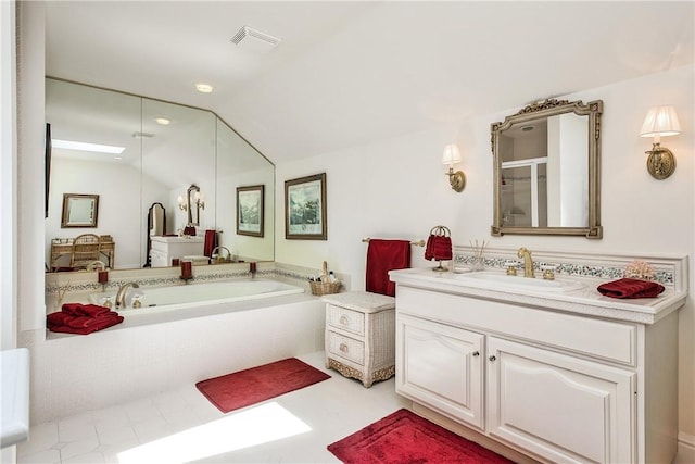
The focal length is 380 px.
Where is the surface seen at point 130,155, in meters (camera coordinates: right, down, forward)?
(-2.06, -0.72, 3.58)

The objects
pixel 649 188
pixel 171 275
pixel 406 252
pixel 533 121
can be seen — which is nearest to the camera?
pixel 649 188

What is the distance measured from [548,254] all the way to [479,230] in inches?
18.5

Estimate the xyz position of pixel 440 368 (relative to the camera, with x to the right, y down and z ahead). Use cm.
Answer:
(52, 77, 211)

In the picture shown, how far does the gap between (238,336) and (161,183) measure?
183 centimetres

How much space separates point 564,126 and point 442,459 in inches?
74.5

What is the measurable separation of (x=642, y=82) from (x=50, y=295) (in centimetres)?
430

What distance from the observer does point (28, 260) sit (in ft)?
6.93

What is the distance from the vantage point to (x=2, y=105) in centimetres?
144

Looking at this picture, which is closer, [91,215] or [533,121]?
[533,121]

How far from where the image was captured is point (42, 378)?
2.21 meters

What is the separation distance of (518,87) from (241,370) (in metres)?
2.77

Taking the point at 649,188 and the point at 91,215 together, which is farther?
the point at 91,215

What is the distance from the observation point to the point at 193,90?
3400mm

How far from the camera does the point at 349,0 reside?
6.75 ft

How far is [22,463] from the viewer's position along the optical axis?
1.81 meters

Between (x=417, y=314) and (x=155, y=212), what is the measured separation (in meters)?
2.84

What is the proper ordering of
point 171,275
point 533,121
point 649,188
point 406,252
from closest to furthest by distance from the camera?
point 649,188 < point 533,121 < point 406,252 < point 171,275

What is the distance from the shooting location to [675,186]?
1769 mm

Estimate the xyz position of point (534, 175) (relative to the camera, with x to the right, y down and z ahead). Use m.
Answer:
(1.12, -0.34, 2.25)

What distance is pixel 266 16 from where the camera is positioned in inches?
86.7

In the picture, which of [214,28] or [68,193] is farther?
[68,193]

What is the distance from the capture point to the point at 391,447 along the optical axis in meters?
1.96
